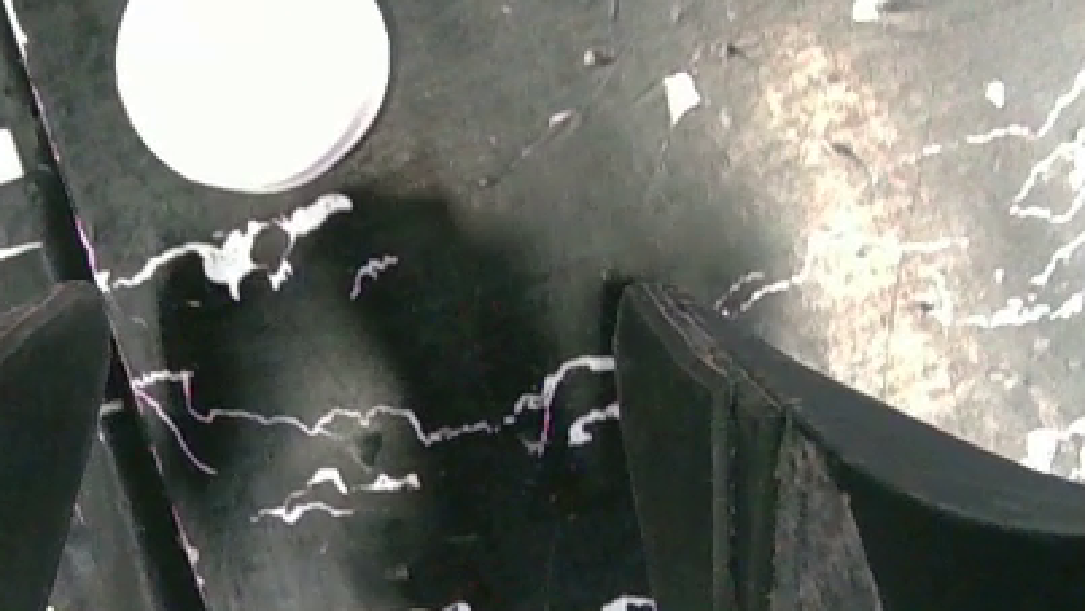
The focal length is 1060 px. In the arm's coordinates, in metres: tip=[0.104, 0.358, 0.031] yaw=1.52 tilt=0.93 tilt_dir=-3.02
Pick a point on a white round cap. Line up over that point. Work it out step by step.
White round cap: at (257, 44)
Spot straight below the gripper: (382, 294)
Error right in the image ≈ -0.017 m
Error up in the image ≈ 0.037 m
Image right, in the arm's axes = (cos(yaw), sin(yaw)) = (cos(1.52), sin(1.52)) = (0.051, 0.999)
Image up, in the arm's axes = (-sin(yaw), cos(yaw)) = (-0.999, 0.051)
Move = error right * image right + error up * image up = -0.017 * (0.051, 0.999) + 0.037 * (-0.999, 0.051) = (-0.038, -0.015) m
Target = tip + move = (0.104, 0.358) + (-0.038, -0.015) = (0.066, 0.343) m
Distance to move = sqrt((-0.038)^2 + (-0.015)^2) = 0.041 m
Lined up to begin with (within 0.02 m)? 0.041 >= 0.02, so no
